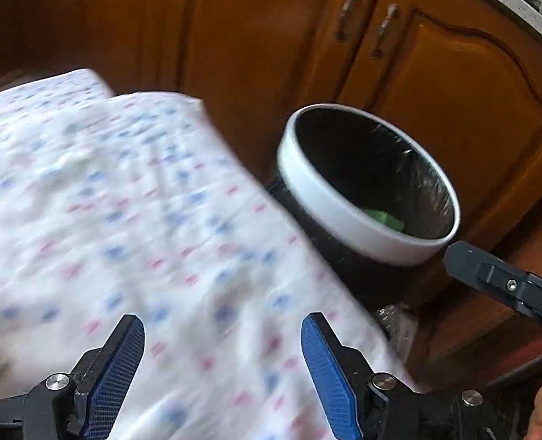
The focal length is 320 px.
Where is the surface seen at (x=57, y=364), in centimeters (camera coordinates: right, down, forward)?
(-11.4, 7.9, 13.4)

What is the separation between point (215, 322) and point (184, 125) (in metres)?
0.193

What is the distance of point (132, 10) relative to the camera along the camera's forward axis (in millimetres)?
659

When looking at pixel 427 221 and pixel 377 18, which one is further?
pixel 377 18

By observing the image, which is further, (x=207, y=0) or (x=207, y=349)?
(x=207, y=0)

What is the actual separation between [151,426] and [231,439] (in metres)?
0.043

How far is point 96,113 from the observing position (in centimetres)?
27.3

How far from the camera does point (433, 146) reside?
0.545 meters

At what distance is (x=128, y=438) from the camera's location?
12.4 cm

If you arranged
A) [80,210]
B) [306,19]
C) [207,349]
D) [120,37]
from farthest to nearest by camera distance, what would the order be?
1. [120,37]
2. [306,19]
3. [80,210]
4. [207,349]

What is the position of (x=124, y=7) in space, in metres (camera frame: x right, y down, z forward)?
(-0.359, -0.580, 0.659)

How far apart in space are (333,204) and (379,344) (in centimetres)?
10.8

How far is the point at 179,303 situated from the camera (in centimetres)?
18.2

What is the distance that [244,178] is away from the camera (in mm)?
262

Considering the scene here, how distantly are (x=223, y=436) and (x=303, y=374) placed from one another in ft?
0.197

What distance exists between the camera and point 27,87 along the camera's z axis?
375mm

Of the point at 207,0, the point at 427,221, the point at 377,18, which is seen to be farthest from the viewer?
the point at 207,0

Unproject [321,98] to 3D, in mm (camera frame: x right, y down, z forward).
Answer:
(105, -239, 603)

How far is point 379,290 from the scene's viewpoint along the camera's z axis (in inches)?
11.21

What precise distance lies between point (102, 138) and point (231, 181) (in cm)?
12.4

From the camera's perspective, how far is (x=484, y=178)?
1.701ft

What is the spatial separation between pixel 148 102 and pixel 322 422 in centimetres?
32.0

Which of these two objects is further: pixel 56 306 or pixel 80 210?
pixel 80 210
